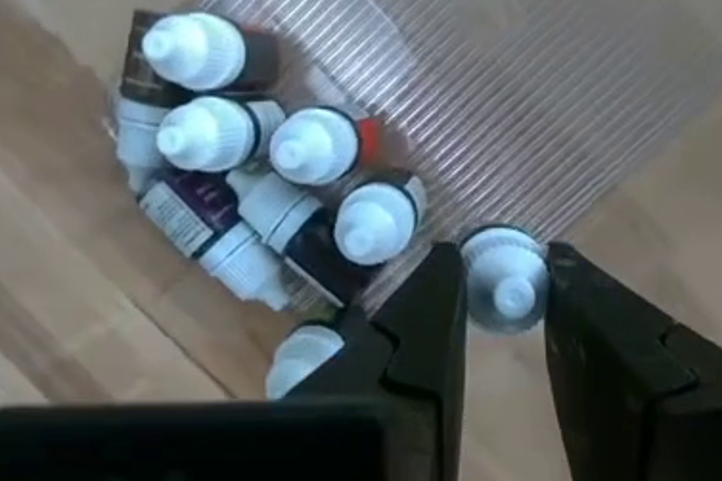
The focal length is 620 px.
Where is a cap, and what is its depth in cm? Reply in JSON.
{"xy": [194, 46], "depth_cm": 13.7}
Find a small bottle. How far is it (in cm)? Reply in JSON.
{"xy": [215, 131], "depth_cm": 14.0}
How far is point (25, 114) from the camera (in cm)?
18.3
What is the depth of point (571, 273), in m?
0.091
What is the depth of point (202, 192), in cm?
16.1
